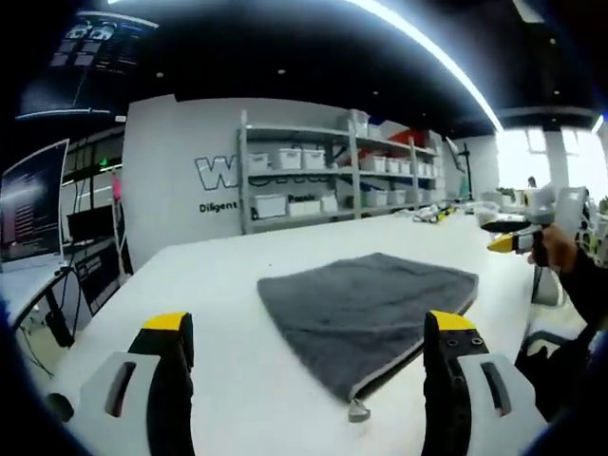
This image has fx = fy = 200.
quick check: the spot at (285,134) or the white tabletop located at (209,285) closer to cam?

Going with the white tabletop located at (209,285).

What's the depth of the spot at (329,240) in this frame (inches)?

I'd estimate 32.4in.

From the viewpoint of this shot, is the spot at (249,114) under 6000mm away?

yes

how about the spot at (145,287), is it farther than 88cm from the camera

no

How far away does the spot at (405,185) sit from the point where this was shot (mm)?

Looks like 3702mm.

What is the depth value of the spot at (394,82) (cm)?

237.9cm.

